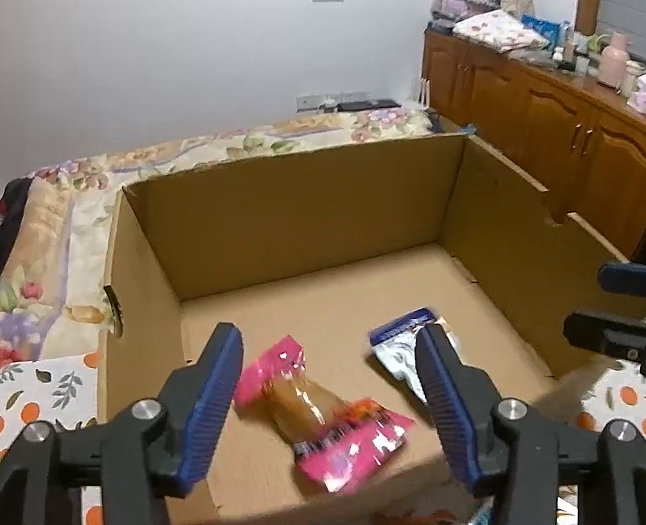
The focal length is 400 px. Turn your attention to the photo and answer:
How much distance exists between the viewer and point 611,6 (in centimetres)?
115.3

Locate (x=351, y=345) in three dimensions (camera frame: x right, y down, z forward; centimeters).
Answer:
(2.2, 6.7, 31.2)

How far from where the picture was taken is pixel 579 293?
9.66 inches

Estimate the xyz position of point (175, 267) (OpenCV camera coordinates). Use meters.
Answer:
(-0.124, 0.006, 0.317)

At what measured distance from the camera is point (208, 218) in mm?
300

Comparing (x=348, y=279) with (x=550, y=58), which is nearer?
(x=348, y=279)

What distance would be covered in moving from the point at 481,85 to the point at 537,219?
67.16 inches

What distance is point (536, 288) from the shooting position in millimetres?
288

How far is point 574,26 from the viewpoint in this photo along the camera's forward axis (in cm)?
135.0

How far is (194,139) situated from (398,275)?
3.503ft

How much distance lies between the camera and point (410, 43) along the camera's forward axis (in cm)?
195.0

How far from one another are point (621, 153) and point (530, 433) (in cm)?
144.5

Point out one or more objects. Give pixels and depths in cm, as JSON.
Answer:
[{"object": "pink snack packet", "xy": [326, 420], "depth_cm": 23.6}, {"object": "wooden cabinet", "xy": [557, 124], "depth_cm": 129.4}, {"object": "open cardboard box", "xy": [295, 196], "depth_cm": 31.6}, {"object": "white-and-blue packet", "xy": [401, 343], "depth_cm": 29.4}]

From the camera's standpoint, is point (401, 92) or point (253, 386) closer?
point (253, 386)

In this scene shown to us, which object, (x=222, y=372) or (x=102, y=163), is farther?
(x=102, y=163)

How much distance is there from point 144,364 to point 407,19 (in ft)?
7.301

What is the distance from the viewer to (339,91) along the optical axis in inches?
79.86

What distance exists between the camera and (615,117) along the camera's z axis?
1.020 m
